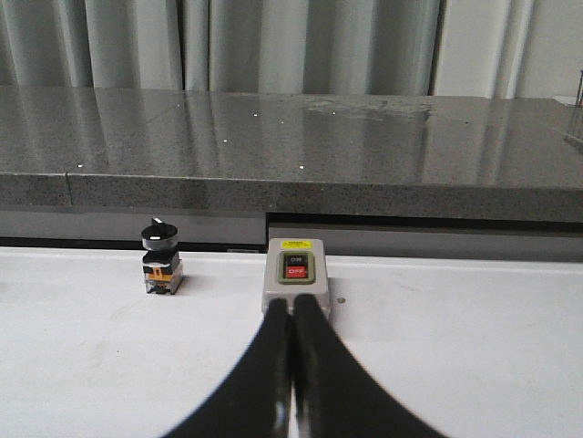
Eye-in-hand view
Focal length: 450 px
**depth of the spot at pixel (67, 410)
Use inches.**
It's about 12.8 in away.

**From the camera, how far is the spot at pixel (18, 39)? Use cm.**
Its depth is about 107.1 cm.

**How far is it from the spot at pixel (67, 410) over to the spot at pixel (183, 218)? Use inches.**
Roughly 9.8 in in a straight line.

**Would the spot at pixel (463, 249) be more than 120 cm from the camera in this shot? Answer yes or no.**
No

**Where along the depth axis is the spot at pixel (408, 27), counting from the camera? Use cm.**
Somewhere near 105.2 cm.

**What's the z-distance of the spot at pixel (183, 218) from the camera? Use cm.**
Its depth is about 53.3 cm.

